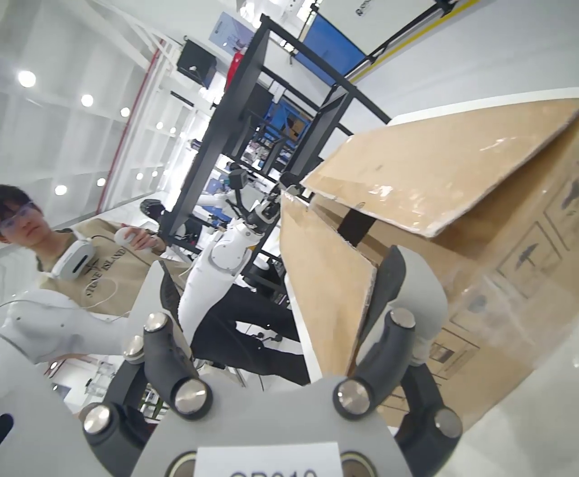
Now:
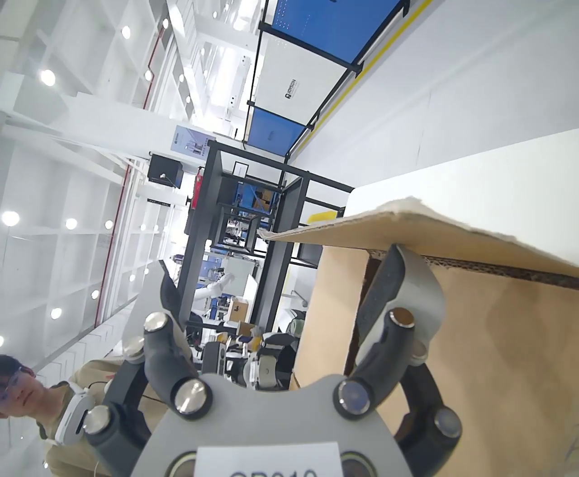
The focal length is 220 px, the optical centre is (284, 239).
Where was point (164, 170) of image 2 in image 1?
[196, 63]
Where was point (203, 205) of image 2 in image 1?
[235, 91]
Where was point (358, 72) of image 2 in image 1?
[446, 11]
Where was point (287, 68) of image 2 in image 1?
out of view
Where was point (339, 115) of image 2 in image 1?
[404, 56]
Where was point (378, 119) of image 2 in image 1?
[444, 73]
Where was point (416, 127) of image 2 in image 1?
[479, 93]
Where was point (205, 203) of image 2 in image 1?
[237, 90]
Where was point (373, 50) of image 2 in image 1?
out of view
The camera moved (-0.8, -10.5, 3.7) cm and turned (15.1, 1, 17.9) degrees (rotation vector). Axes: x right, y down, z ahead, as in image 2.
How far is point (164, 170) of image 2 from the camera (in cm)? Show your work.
Match in image 1: (196, 63)
Lens distortion: too large to triangulate
Depth ≈ 429.2 cm
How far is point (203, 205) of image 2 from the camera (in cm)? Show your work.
Match in image 1: (235, 91)
Lens distortion: too large to triangulate
Depth ≈ 74.5 cm
